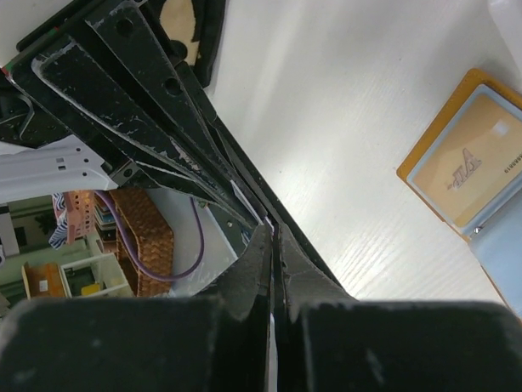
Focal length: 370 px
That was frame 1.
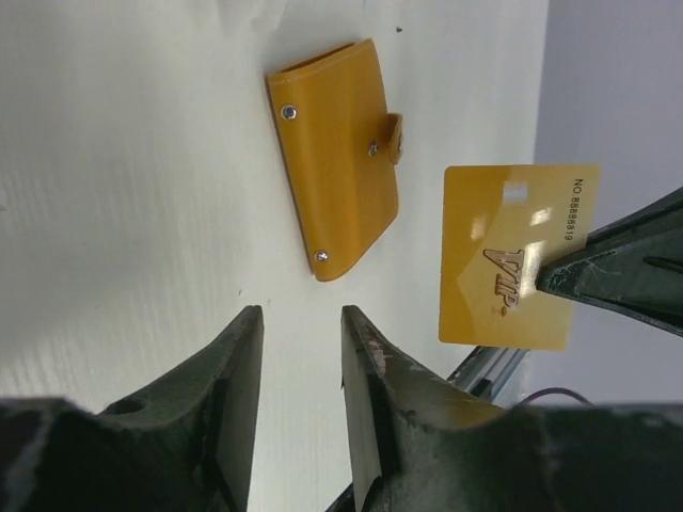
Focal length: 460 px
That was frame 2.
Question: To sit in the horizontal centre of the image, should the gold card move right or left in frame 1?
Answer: left

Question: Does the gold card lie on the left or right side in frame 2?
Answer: right

